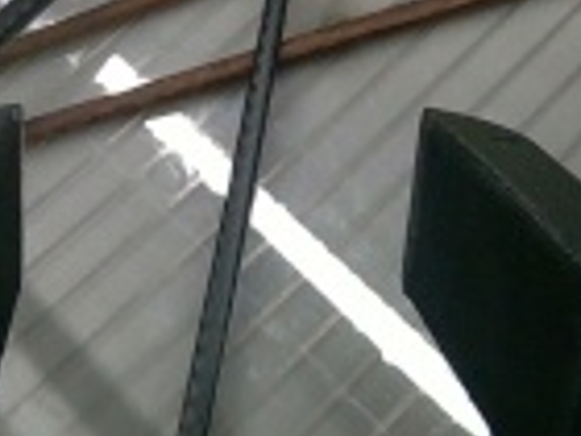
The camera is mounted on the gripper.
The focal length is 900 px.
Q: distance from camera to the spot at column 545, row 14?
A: About 216 mm
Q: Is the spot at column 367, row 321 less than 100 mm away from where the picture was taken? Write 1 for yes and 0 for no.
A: 0
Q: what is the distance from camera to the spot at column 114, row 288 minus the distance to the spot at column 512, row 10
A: About -29 mm
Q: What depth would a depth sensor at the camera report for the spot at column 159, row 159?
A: About 198 mm
